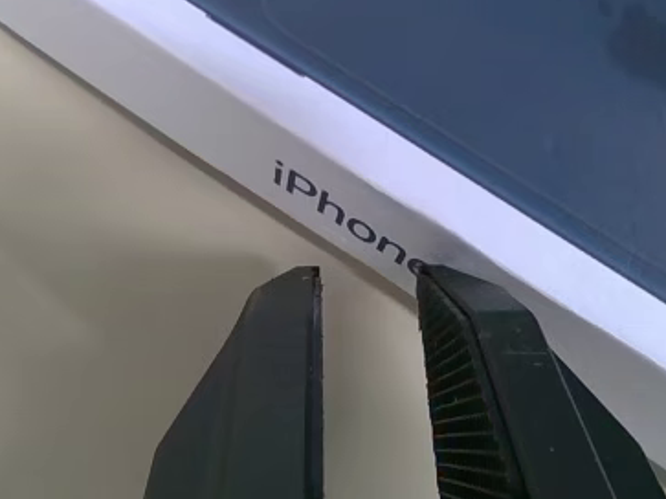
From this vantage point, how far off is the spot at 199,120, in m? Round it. 0.11m.
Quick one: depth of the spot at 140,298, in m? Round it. Estimated at 0.12m.
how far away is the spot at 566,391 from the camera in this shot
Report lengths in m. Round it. The camera is 0.07m from the spot at 566,391.
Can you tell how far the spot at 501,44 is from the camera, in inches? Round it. It's 4in away.
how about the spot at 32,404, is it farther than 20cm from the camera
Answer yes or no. no
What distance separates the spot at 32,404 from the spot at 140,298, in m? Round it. The distance is about 0.02m.
